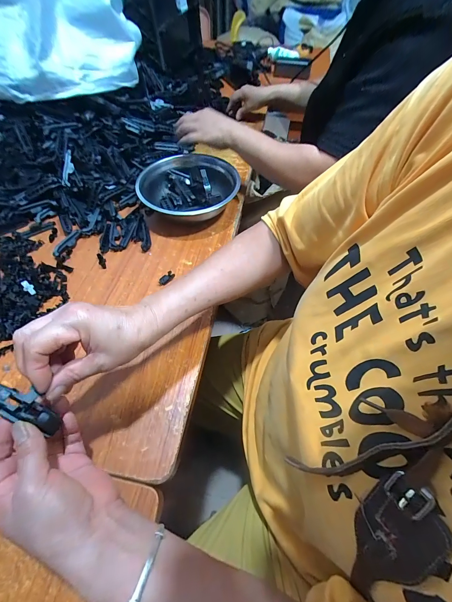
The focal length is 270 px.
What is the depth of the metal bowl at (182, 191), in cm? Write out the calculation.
Endpoints: (135, 187), (240, 187)
Physical span ≈ 21.9 cm
Span in pixels = 240 - 135 = 105 px
Depth = focal length * physical span / span in pixels = 270 * 21.9 / 105 = 56.3 cm
